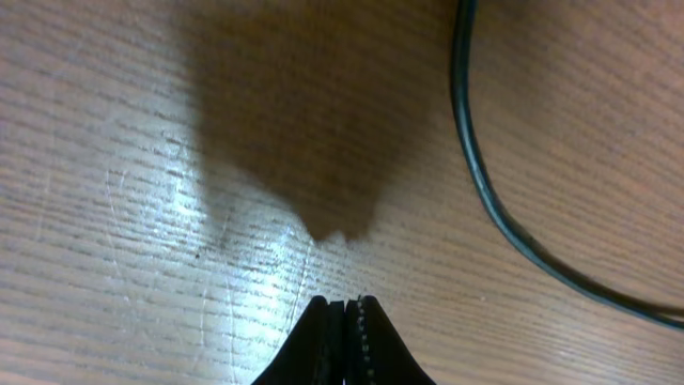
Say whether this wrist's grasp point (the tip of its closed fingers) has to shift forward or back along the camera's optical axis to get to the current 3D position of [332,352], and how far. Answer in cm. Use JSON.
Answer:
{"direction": "back", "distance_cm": 1.7}

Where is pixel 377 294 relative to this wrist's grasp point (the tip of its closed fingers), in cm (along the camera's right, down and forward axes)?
(1.3, 0.2, 2.8)

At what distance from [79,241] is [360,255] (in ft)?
0.272

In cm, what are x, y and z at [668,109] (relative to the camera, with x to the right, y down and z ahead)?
(10.4, -2.7, 11.0)

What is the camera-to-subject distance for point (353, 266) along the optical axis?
0.116m

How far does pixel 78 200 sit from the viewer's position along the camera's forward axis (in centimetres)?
9.3

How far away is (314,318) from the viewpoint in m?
0.078

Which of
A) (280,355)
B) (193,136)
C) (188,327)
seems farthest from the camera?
(188,327)

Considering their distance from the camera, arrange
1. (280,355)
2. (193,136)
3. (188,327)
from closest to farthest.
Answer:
(280,355)
(193,136)
(188,327)

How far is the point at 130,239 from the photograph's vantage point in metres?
0.100

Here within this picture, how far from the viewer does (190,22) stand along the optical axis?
0.265 ft

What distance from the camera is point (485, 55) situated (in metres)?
0.094

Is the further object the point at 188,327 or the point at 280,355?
the point at 188,327

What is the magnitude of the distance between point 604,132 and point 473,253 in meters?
0.057

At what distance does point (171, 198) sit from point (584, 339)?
175 millimetres

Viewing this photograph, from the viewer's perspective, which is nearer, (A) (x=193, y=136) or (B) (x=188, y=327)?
(A) (x=193, y=136)

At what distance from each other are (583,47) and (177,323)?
0.151m

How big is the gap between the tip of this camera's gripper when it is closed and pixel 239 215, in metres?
0.041

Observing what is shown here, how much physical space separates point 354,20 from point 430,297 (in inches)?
3.77

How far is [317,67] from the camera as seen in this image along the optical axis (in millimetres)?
89

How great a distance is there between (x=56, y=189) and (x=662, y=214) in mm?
199

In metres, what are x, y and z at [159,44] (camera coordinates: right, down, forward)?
(-0.044, -0.035, 0.081)

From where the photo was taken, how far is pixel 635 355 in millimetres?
162

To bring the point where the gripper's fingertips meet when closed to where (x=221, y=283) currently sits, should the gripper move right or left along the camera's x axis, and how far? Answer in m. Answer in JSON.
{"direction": "left", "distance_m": 0.038}

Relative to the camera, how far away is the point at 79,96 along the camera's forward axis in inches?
3.28

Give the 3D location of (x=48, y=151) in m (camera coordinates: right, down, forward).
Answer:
(-0.075, -0.011, 0.087)
